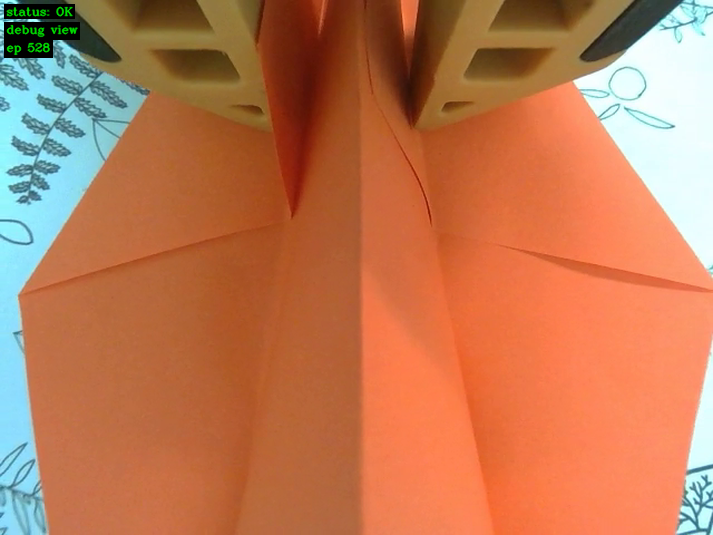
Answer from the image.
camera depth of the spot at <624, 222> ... 0.081 metres.
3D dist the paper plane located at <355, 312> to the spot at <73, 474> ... 0.061 metres.
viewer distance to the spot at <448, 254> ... 0.081 metres.
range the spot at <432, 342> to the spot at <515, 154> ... 0.041 metres.
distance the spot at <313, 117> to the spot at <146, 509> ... 0.075 metres.
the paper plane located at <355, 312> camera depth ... 0.063 metres.
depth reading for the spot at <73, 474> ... 0.078 metres.
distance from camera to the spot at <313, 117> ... 0.080 metres.
